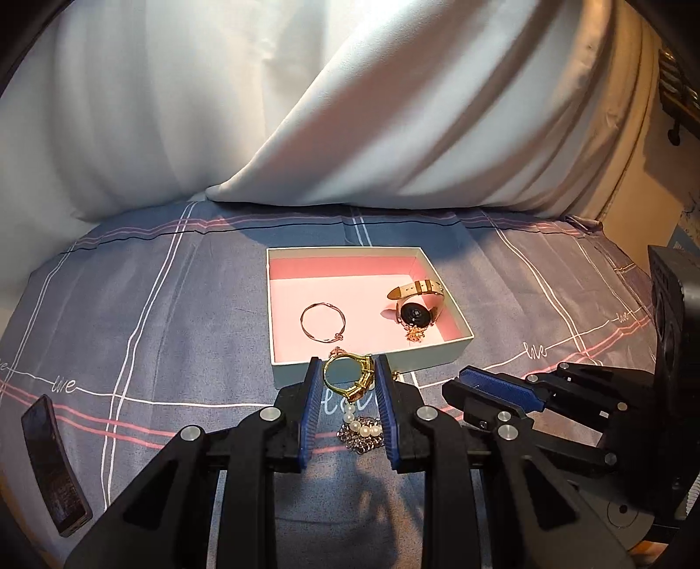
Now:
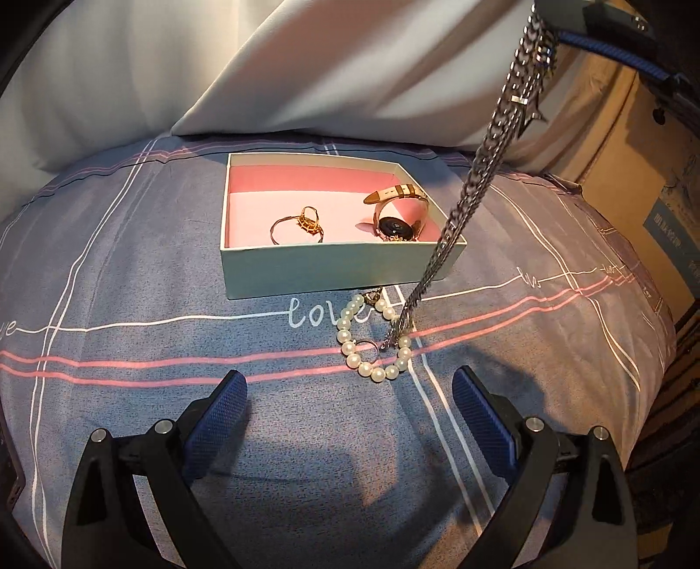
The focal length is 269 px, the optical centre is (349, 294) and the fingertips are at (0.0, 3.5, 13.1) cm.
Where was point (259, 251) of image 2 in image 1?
[301, 364]
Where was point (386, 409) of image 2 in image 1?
[395, 475]
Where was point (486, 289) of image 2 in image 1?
[492, 368]
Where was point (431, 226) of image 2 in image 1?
[446, 313]
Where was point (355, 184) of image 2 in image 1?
[380, 269]
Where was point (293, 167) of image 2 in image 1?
[324, 258]
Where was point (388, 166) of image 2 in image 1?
[410, 251]
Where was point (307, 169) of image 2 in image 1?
[337, 259]
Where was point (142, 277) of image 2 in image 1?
[201, 364]
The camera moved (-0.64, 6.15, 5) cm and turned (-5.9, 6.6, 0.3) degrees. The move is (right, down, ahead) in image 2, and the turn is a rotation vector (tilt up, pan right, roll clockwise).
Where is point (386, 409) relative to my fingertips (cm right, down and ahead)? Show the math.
In image 1: (395, 475)
Lens distortion: too large to triangulate
Estimated depth ≈ 16.1 cm
Right of the camera ≈ 2.4 cm
Down from the camera ≈ 7.4 cm
Offset = (right, down, depth) − fingertips = (2.4, 7.4, 16.1) − (0.0, 3.5, 13.1) = (2.4, 3.9, 3.0) cm
If I closed now, would that point be between the fingertips? no
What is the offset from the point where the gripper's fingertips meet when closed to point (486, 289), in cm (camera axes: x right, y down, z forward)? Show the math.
In image 1: (492, 368)
Lens distortion: too large to triangulate
Estimated depth ≈ 25.2 cm
Right of the camera ≈ 14.1 cm
Down from the camera ≈ -0.5 cm
Offset = (right, down, depth) − fingertips = (14.1, -0.5, 25.2) − (0.0, 3.5, 13.1) = (14.1, -4.0, 12.1) cm
If I closed now, would that point be between the fingertips? no
